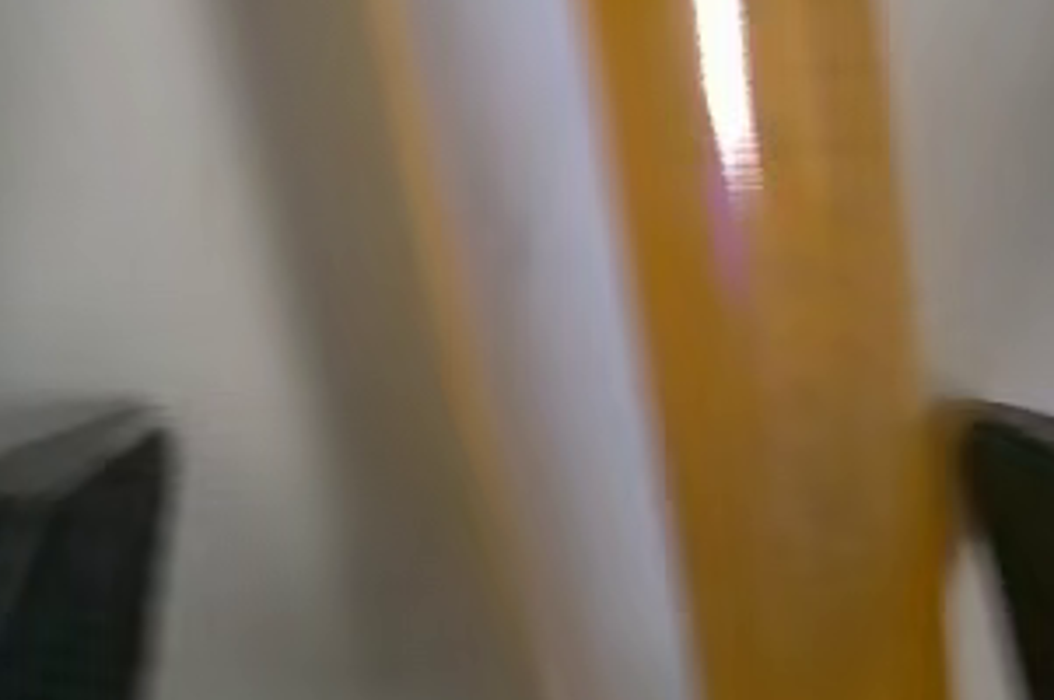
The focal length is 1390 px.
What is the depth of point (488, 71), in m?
0.080
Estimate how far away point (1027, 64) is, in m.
0.096
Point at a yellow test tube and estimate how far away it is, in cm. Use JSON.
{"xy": [653, 299], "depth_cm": 8.2}
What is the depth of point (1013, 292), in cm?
10.0
